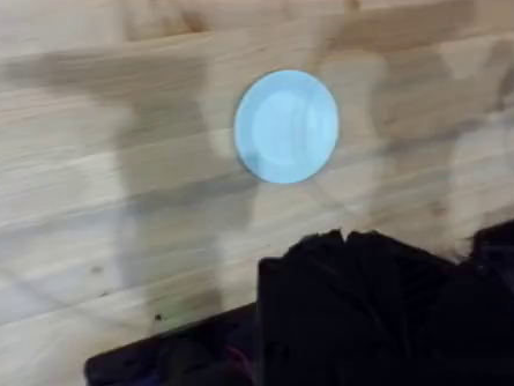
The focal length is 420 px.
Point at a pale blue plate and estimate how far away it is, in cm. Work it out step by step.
Position in the image: (287, 120)
Opposite edges: (286, 71), (286, 183)
Size in the image = 183 - 71 = 112 px
Physical size: about 11.4 cm
Distance = focal length * physical size / size in the image = 420 * 11.4 / 112 = 42.8 cm
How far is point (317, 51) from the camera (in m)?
0.433
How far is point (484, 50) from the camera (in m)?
0.496
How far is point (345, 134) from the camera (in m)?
0.464
